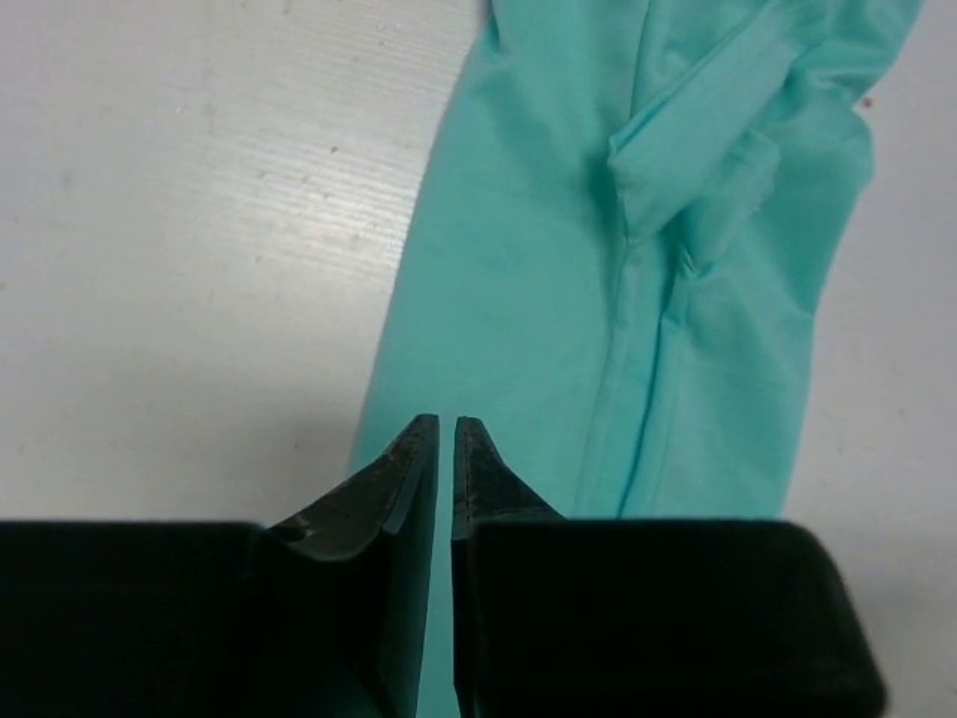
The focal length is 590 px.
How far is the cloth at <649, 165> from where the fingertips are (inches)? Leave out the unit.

7.4

